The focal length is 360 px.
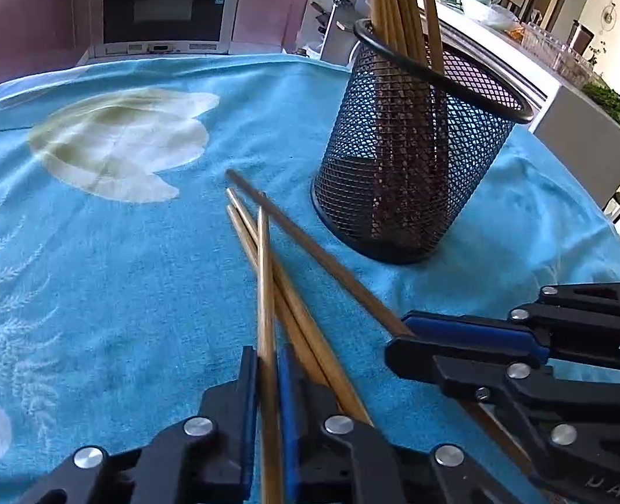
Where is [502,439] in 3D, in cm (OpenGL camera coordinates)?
(8.0, -7.3, -11.5)

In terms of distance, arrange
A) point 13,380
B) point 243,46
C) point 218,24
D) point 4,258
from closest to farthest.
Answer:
point 13,380 → point 4,258 → point 218,24 → point 243,46

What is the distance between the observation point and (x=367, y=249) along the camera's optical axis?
0.585 feet

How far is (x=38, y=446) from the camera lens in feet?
0.267

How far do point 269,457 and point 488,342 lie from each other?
0.086m

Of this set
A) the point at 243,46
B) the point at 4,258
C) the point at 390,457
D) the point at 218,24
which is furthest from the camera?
the point at 243,46

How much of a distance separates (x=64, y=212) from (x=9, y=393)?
9.3 cm

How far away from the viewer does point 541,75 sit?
51.6 centimetres

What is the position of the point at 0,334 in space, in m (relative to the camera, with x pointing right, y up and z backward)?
(-0.122, -0.032, -0.100)

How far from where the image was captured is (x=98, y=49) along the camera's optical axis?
170.4cm

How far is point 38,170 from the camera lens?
15.5cm

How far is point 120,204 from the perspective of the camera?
0.518ft

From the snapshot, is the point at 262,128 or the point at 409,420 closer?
the point at 409,420

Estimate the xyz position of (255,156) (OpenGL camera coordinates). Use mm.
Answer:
(-31, 57, -208)

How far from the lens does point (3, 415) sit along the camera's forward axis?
3.24 inches

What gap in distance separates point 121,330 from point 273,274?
68 mm

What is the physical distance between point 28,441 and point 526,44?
45.93 inches

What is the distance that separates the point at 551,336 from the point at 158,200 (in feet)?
0.615

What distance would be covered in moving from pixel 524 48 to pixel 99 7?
7.095 feet

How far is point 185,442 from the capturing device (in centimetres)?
6.9

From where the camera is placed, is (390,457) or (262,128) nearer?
(390,457)

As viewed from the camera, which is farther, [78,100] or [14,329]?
[78,100]

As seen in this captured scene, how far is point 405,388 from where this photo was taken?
5.44 inches
